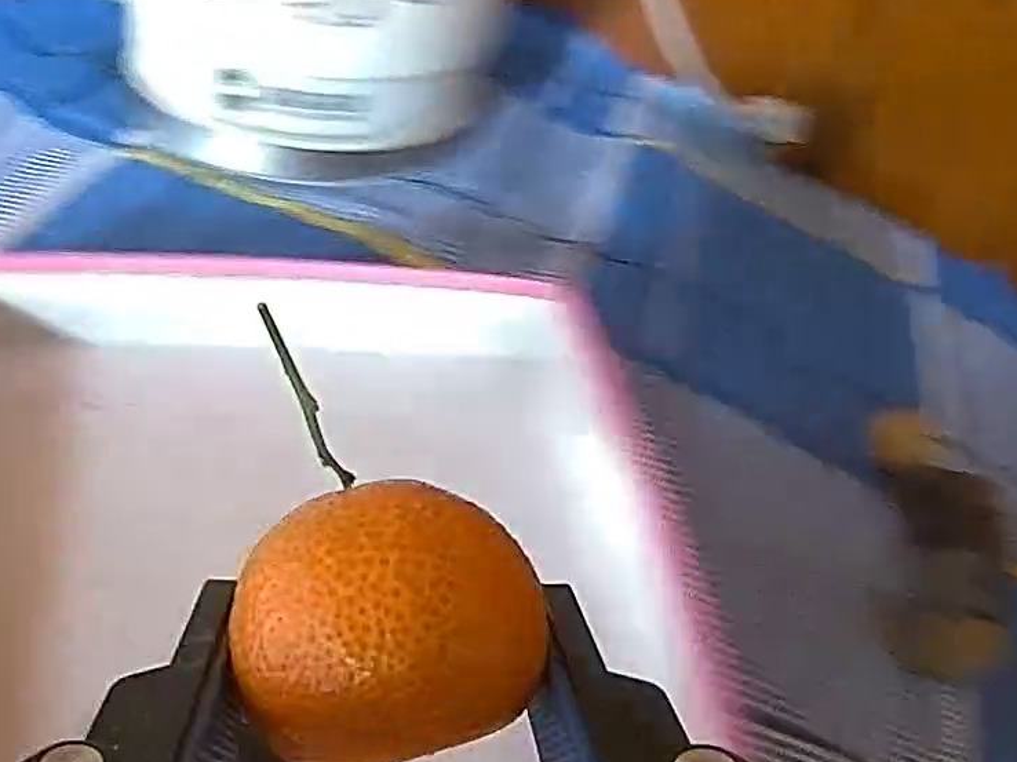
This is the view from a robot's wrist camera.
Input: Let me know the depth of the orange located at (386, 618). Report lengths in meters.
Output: 0.091 m
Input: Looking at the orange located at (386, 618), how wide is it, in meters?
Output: 0.038 m
